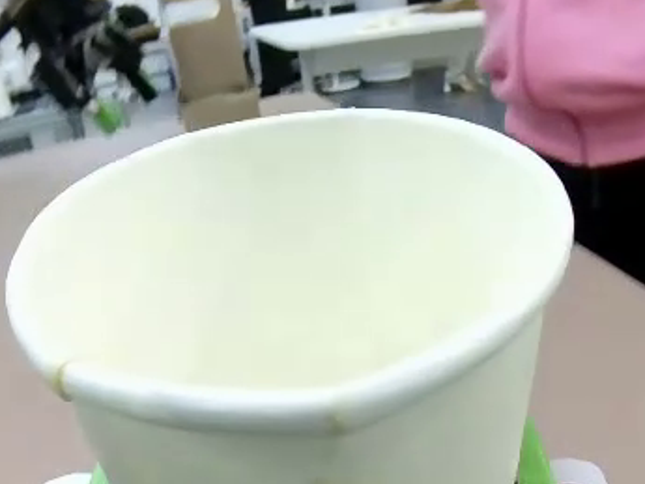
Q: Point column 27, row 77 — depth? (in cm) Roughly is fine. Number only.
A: 293
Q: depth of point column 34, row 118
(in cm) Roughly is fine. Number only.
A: 215
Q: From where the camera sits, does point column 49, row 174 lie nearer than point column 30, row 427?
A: no
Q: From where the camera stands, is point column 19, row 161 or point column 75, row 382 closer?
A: point column 75, row 382
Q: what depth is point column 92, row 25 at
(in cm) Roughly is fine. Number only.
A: 65
